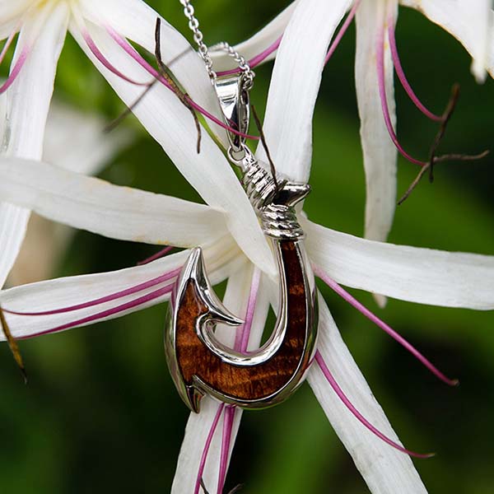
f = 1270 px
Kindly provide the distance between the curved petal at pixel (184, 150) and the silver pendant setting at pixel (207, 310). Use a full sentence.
The real-world distance between the curved petal at pixel (184, 150) and the silver pendant setting at pixel (207, 310) is approximately 2.2 centimetres.
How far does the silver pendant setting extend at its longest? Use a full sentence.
Lengthwise, the silver pendant setting comes in at around 4.4 centimetres.
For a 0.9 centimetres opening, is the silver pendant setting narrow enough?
nope
